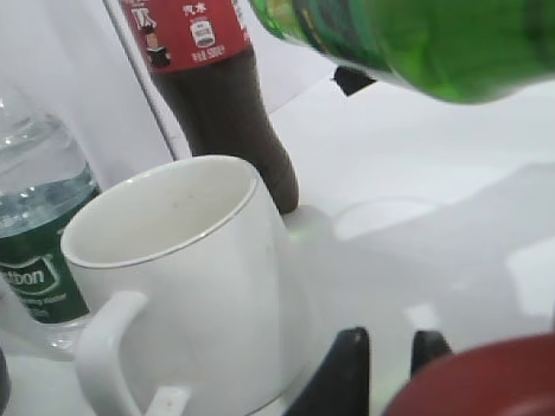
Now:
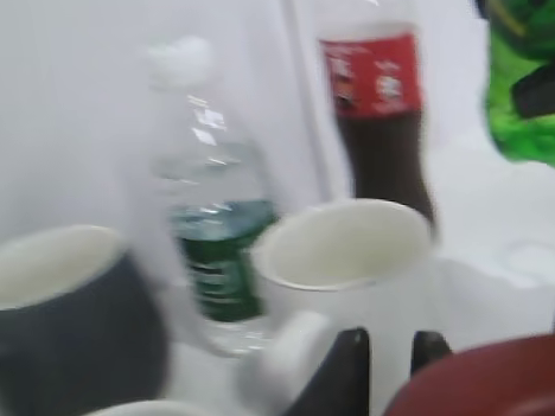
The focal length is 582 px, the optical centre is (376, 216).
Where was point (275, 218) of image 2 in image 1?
[92, 198]
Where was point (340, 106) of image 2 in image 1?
[152, 61]
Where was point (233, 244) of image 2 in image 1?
[49, 236]
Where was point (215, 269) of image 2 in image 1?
[26, 267]
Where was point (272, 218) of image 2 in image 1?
[90, 199]
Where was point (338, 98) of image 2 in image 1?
[148, 54]
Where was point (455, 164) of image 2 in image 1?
[316, 113]
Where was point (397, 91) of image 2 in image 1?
[215, 36]
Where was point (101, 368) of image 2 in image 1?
out of view
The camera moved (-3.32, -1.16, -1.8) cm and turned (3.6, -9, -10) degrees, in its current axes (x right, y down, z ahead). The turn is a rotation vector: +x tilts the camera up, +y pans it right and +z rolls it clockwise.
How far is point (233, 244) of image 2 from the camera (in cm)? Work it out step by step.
In image 1: (49, 236)
Lens distortion: small
Corrected for the turn = (49, 236) rotated by (-3.6, 9, 10) degrees = (158, 224)
Parallax in x = 158 − 233 = -75 px
Pixels from centre = 158 − 376 = -218 px
Depth = (focal length × move right − pixels from centre × move ahead) ÷ parallax = (582 × (-3.32) − (-218) × (-1.8)) ÷ (-75) = (-1932.24 − 392.4) ÷ (-75) = -2324.64 ÷ (-75) = 31.0 cm
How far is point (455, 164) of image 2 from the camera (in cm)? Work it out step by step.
In image 1: (316, 113)
Lens distortion: small
Corrected for the turn = (316, 113) rotated by (-3.6, 9, 10) degrees = (423, 150)
Parallax in x = 423 − 455 = -32 px
Pixels from centre = 423 − 376 = 47 px
Depth = (focal length × move right − pixels from centre × move ahead) ÷ parallax = (582 × (-3.32) − 47 × (-1.8)) ÷ (-32) = (-1932.24 − (-84.6)) ÷ (-32) = -1847.64 ÷ (-32) = 57.7 cm
